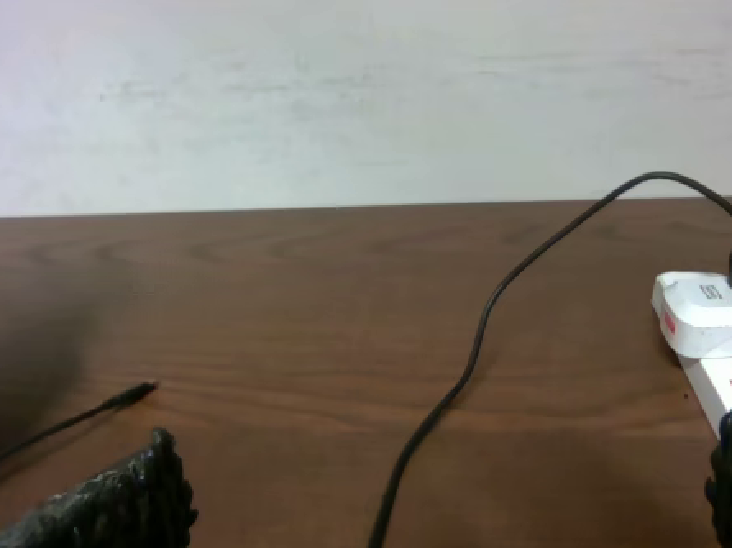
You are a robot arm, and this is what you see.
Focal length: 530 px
The side of the gripper that the white adapter at (724, 324) is on is the right.
The white adapter at (724, 324) sits 31.0 cm from the camera.
